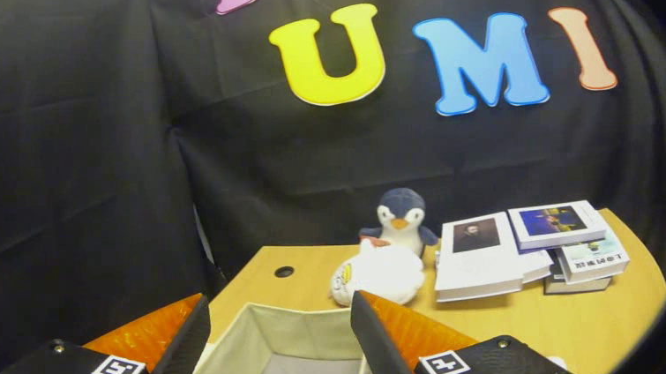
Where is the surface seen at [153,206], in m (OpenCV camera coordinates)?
(-0.629, 0.084, 0.885)

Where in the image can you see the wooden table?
(553, 332)

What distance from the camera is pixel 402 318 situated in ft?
0.381

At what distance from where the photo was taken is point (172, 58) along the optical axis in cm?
91.8

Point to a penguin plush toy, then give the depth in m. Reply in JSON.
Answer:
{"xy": [401, 216], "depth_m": 0.610}

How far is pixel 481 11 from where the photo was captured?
0.612 m

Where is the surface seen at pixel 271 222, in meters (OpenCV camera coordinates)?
(-0.222, 0.150, 1.028)

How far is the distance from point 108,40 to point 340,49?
0.827 metres

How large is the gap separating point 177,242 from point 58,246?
479mm

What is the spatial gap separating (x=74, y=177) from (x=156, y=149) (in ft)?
1.188

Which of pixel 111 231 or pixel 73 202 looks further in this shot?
pixel 111 231

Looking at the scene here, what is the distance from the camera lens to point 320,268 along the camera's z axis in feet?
2.460

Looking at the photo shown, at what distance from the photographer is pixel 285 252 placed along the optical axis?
2.868 feet

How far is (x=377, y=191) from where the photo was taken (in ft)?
2.922

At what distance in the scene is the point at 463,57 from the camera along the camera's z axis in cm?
69.1

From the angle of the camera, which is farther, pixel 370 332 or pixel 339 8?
pixel 339 8

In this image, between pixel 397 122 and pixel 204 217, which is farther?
pixel 204 217

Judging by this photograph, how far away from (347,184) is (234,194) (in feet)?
1.422

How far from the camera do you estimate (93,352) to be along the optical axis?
0.180 feet
